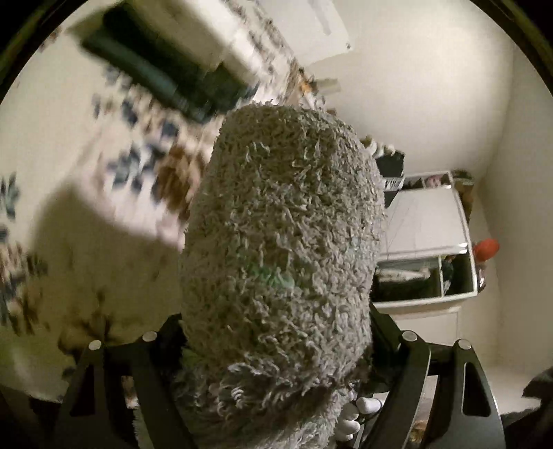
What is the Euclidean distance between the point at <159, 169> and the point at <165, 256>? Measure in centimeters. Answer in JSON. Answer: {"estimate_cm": 13.9}
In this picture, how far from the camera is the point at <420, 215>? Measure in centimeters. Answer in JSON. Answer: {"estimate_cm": 226.9}
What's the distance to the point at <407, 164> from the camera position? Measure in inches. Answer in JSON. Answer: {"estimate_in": 93.6}
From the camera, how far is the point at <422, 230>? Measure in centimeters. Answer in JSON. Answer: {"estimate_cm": 220.2}
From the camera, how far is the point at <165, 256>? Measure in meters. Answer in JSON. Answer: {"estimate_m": 0.295}
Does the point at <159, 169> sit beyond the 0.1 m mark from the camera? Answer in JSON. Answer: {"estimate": true}
